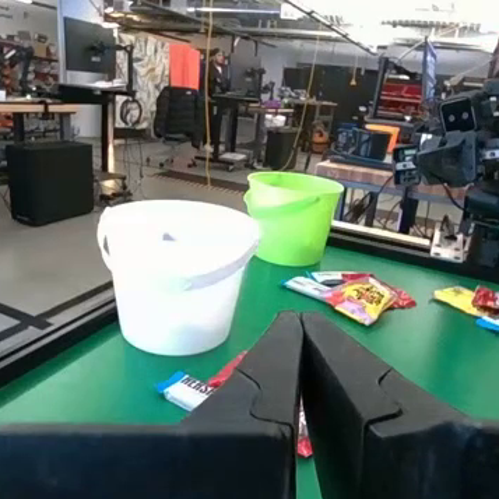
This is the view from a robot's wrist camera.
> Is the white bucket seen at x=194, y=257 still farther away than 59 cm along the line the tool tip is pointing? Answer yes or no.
No.
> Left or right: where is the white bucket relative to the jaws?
To line up with the white bucket, the gripper must shift left.
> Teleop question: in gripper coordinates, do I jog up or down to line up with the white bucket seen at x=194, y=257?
To aim directly at the white bucket seen at x=194, y=257, the end effector must shift, in its own frame, down.
